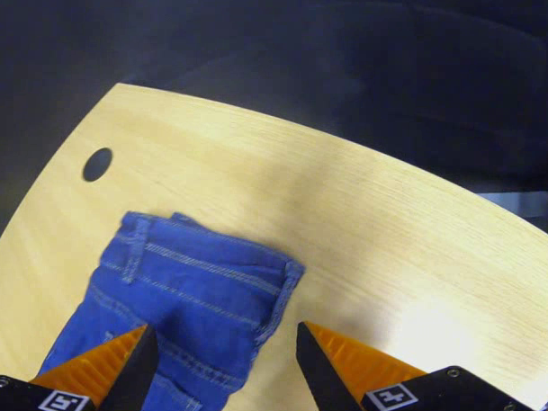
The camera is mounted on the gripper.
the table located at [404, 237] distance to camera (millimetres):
204
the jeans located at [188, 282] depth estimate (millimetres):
221
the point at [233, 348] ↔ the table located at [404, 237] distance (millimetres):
159
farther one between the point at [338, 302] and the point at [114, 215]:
point at [114, 215]
